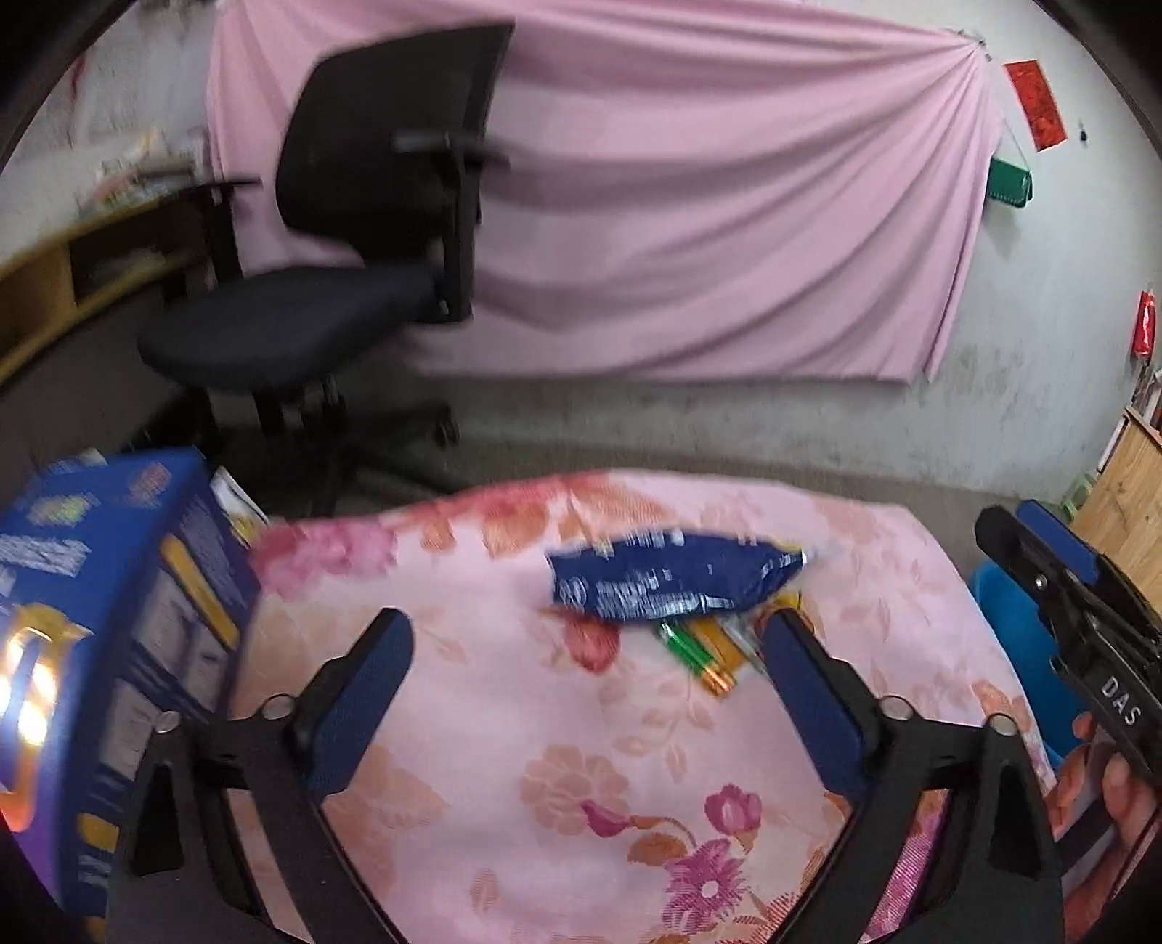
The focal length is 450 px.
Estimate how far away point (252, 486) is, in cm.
75.4
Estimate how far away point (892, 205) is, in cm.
66.5
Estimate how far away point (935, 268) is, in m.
0.747
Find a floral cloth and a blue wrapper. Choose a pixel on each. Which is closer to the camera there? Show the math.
Floral cloth: pixel (582, 785), depth ~ 11.6 cm
Blue wrapper: pixel (672, 585), depth ~ 18.0 cm
Depths: 11.6 < 18.0
Answer: floral cloth
